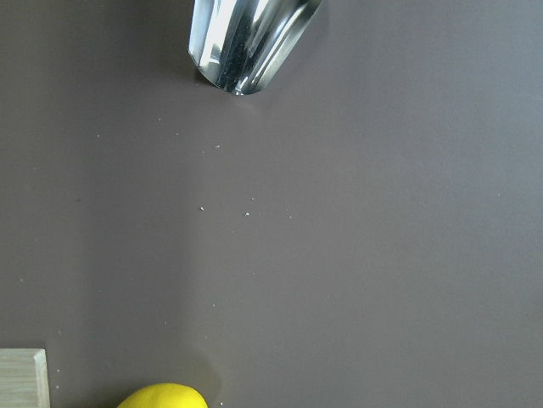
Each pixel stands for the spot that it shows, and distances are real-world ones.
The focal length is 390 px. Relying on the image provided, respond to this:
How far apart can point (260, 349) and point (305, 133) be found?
201 millimetres

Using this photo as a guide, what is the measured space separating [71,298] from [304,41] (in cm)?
30.6

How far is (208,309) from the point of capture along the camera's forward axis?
35.7 cm

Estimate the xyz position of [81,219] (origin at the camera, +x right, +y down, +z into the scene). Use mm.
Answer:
(-169, 15, 346)

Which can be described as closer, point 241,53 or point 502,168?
point 241,53

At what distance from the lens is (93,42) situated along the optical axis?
33.0 cm

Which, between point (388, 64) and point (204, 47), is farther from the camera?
point (388, 64)

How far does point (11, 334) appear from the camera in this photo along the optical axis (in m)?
0.356

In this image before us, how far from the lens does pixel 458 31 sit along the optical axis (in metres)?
0.334

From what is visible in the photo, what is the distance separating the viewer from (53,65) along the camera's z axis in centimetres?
33.1

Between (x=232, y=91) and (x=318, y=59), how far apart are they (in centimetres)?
7.9

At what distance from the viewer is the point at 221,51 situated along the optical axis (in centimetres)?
31.5

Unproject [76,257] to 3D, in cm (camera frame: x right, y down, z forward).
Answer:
(-17.5, 4.9, 35.0)

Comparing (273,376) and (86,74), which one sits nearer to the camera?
(86,74)

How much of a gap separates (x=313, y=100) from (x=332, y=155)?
0.049m

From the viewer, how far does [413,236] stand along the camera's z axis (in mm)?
353

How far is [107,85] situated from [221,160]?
115 mm

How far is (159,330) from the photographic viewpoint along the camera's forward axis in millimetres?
359

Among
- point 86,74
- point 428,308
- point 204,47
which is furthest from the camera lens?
point 428,308

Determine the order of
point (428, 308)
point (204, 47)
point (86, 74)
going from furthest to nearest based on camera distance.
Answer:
point (428, 308)
point (86, 74)
point (204, 47)

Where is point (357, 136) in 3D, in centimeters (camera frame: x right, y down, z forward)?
(7.4, -5.8, 34.2)

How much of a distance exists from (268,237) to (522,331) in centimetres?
25.3

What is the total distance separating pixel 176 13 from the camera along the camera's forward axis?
0.329 meters
